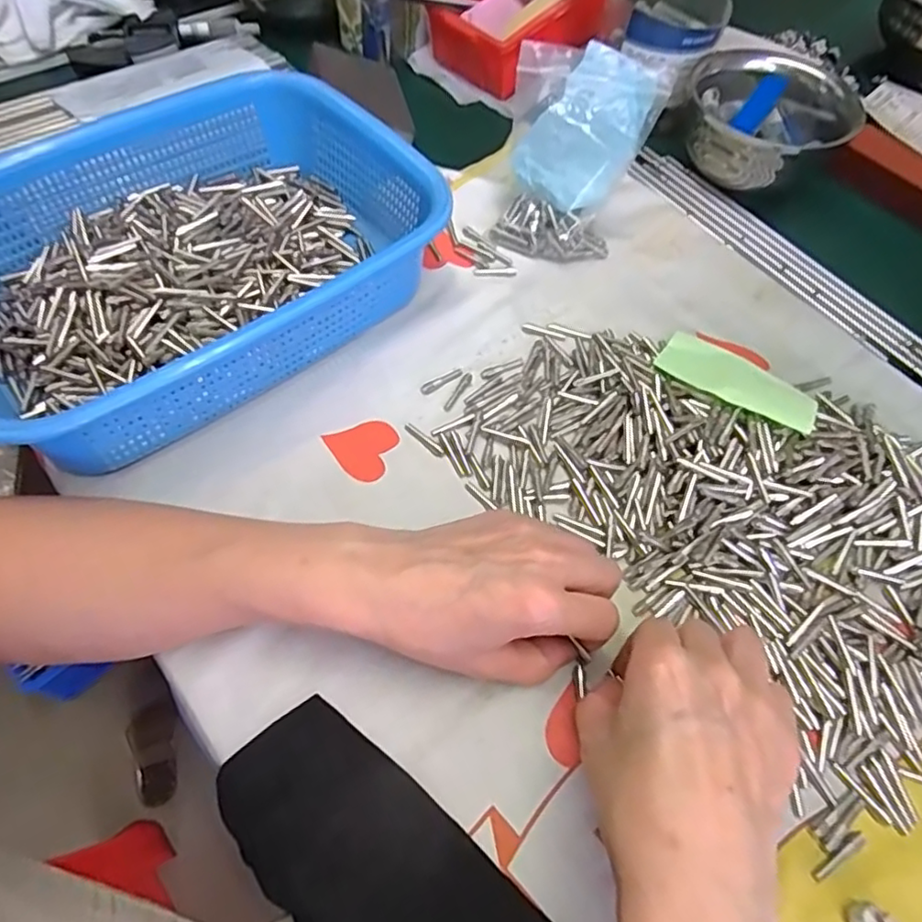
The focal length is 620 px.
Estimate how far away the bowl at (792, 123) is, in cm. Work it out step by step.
Opposite edges: (685, 120), (866, 120)
Physical size ~ 14.0 cm
Size in the image = 866 - 685 = 181 px
Distance from the camera = focal length * physical size / size in the image = 620 * 14.0 / 181 = 48.0 cm
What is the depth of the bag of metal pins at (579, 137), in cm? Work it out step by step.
Opposite edges: (613, 48), (529, 257)
Physical size ~ 15.1 cm
Size in the image = sqrt((613 - 529)**2 + (257 - 48)**2) = 225 px
Distance from the camera = focal length * physical size / size in the image = 620 * 15.1 / 225 = 41.6 cm
